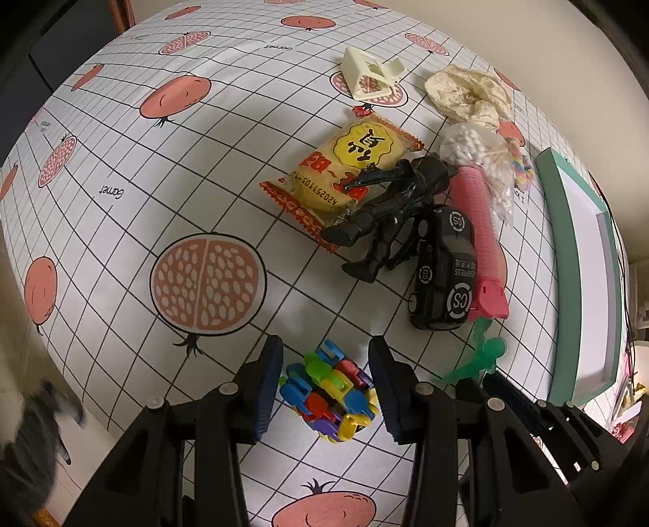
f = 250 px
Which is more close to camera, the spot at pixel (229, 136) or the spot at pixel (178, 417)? the spot at pixel (178, 417)
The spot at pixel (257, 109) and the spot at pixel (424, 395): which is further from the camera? the spot at pixel (257, 109)
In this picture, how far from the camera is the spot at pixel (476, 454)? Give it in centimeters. about 5.1 centimetres
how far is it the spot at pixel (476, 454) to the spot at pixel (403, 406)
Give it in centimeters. about 3.1 centimetres
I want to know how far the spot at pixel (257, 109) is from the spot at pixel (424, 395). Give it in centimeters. about 18.6 centimetres
